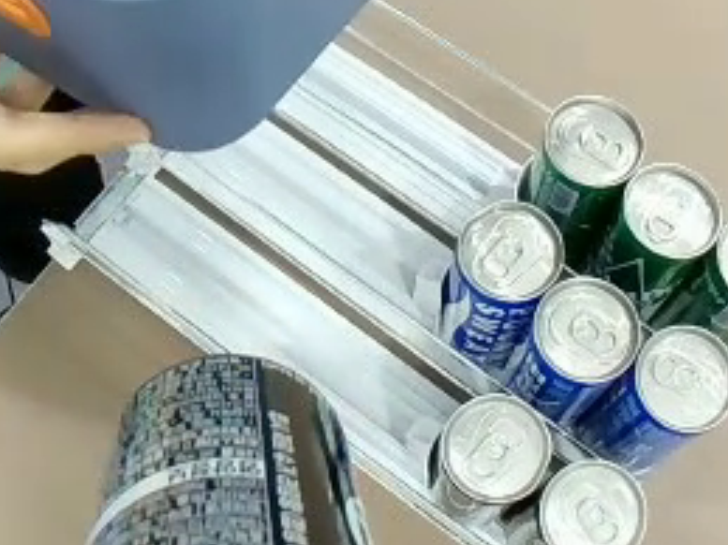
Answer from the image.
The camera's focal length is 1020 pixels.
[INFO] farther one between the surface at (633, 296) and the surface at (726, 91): surface at (726, 91)
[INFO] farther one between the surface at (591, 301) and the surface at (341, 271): surface at (341, 271)
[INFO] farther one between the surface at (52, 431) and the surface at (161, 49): surface at (52, 431)
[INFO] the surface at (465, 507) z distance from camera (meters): 0.532
